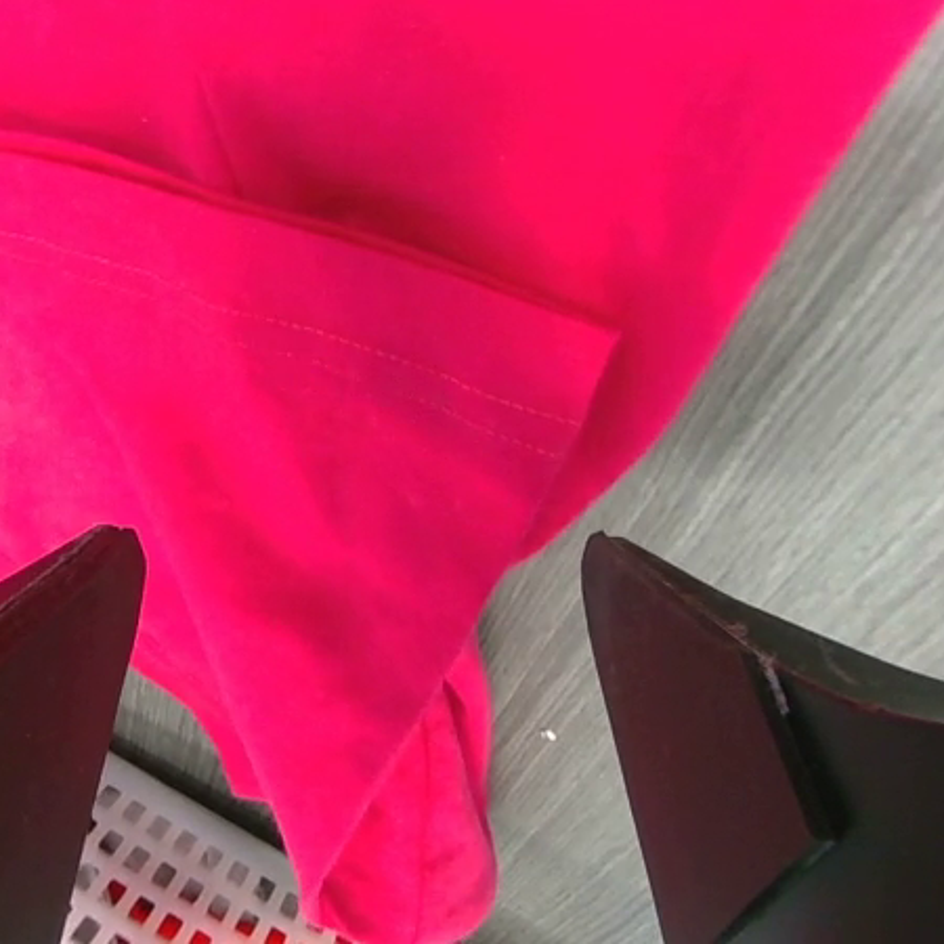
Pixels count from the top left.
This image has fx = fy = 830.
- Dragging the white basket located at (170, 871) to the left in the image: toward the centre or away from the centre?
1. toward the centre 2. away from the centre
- 2
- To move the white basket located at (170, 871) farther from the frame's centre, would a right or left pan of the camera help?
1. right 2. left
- 1
